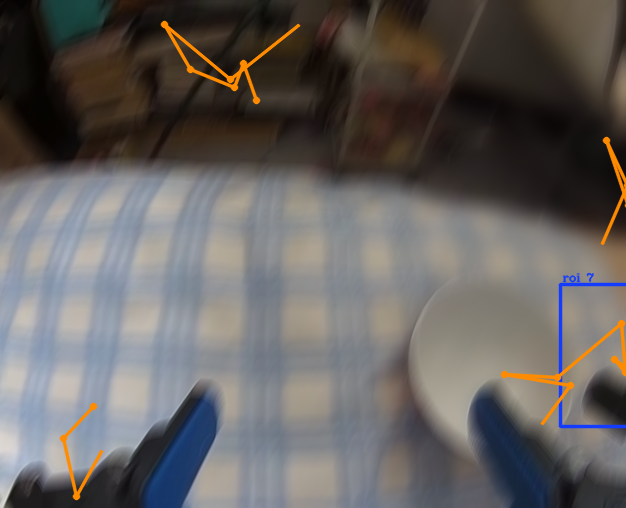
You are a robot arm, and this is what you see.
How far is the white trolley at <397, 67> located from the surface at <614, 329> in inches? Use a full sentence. A straight line from the white trolley at <397, 67> to the surface at <614, 329> would be 22.0 inches long.
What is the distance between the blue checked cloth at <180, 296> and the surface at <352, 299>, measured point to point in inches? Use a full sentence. The blue checked cloth at <180, 296> and the surface at <352, 299> sit about 4.6 inches from each other.
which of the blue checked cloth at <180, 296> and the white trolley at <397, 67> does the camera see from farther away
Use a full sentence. Checking the blue checked cloth at <180, 296> against the white trolley at <397, 67>, the farther from the camera turns out to be the white trolley.
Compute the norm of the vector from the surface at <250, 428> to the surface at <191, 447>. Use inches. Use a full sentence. The distance from the surface at <250, 428> to the surface at <191, 447> is 4.5 inches.
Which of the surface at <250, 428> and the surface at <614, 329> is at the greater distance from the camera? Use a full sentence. Ranking the surface at <250, 428> and the surface at <614, 329> by depth, the farther comes out as the surface at <614, 329>.
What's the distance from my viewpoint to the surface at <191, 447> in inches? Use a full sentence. The distance from the camera to the surface at <191, 447> is 3.3 inches.
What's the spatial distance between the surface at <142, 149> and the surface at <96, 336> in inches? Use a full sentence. In the real scene, the surface at <142, 149> and the surface at <96, 336> are separated by 30.7 inches, point to point.
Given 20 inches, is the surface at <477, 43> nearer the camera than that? no
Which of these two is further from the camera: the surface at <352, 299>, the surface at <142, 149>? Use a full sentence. For the surface at <352, 299> versus the surface at <142, 149>, the deeper object is the surface at <142, 149>.
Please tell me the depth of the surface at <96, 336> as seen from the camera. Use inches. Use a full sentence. In camera coordinates, the surface at <96, 336> has a depth of 8.1 inches.
